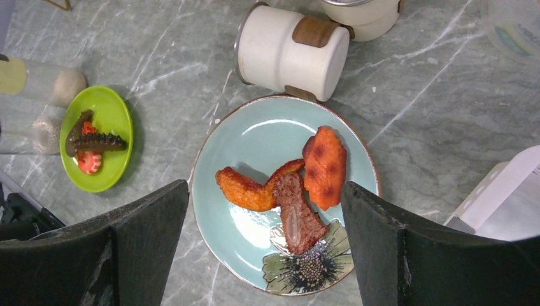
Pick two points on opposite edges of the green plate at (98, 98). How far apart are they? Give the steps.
True size ≈ 15.1 cm
Opposite edges: (96, 86), (96, 192)
Apparent size = 192 − 86 = 106 px
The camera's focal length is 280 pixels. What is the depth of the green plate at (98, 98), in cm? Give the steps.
Depth = focal length × true size ÷ apparent size = 280 × 15.1 ÷ 106 = 39.9 cm
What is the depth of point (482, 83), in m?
0.232
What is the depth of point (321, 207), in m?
0.256
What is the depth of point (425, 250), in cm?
6.5
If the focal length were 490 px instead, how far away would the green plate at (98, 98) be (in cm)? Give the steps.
Depth = focal length × true size ÷ apparent size = 490 × 15.1 ÷ 106 = 69.8 cm
